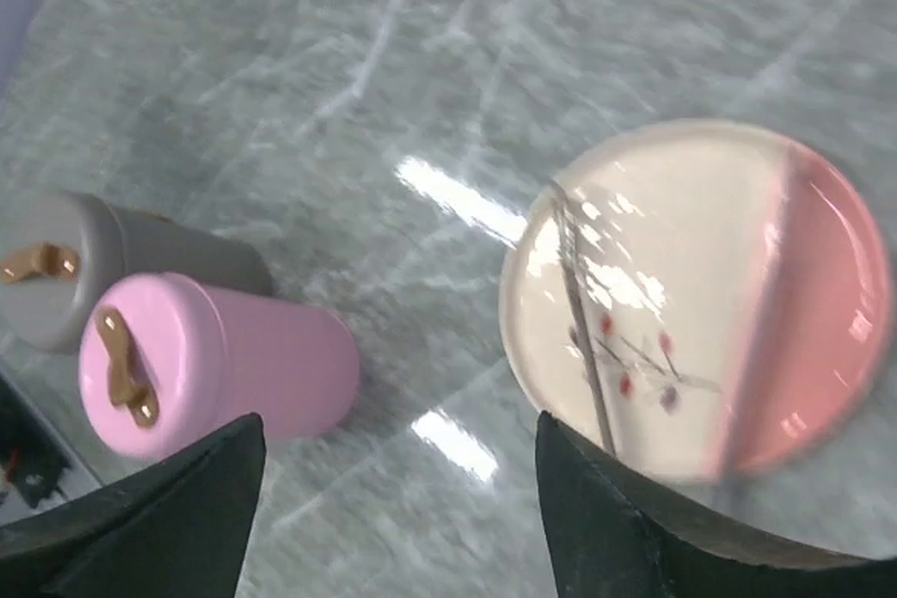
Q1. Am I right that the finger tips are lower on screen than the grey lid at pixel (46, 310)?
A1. yes

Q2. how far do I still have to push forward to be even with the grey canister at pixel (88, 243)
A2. 20.3cm

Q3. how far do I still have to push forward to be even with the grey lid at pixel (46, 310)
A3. 17.9cm

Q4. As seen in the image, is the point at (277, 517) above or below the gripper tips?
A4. below

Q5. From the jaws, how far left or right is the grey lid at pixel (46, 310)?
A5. 23.0cm to the left

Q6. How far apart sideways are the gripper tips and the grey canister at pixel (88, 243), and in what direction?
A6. 19.7cm to the left

